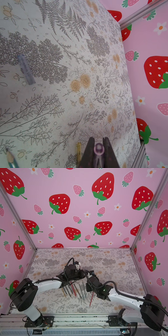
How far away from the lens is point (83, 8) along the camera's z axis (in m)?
0.320

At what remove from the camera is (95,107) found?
0.276 meters

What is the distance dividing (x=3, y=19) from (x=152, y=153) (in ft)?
2.563

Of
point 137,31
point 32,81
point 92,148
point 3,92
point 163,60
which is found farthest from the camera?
point 137,31

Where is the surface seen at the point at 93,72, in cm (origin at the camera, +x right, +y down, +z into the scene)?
(3.2, -3.3, 29.7)

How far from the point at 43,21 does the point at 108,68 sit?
0.244 metres

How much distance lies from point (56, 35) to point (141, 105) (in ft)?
1.813

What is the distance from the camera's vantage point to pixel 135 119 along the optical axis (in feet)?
1.570

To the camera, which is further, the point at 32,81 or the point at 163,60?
the point at 163,60

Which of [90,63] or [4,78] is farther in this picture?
[90,63]

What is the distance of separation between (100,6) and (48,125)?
458 millimetres

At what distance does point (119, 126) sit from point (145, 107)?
270 millimetres

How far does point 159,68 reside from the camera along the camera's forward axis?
1.479 ft

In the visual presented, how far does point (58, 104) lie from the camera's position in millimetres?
202

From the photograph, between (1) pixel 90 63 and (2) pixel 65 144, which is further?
(1) pixel 90 63

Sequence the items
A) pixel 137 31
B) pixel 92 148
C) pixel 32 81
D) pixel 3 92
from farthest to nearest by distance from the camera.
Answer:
pixel 137 31, pixel 32 81, pixel 3 92, pixel 92 148

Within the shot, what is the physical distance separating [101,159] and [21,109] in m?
0.143

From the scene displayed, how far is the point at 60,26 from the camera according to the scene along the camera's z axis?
0.793 feet

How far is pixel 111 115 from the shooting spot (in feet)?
1.066

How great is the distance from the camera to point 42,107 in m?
0.181

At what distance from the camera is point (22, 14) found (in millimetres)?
189

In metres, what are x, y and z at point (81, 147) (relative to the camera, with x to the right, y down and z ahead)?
(-0.004, 0.138, 0.218)

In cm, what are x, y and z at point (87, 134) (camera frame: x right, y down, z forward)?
(1.0, 12.1, 23.7)
